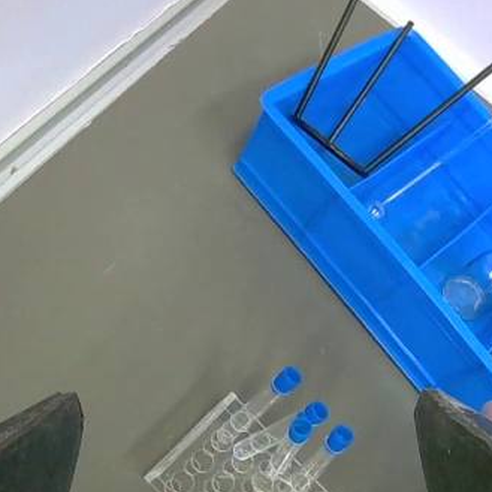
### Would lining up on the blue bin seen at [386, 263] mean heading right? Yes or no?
Yes.

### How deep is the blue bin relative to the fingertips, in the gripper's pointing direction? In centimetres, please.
23.6

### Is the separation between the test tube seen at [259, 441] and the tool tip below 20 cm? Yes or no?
No.

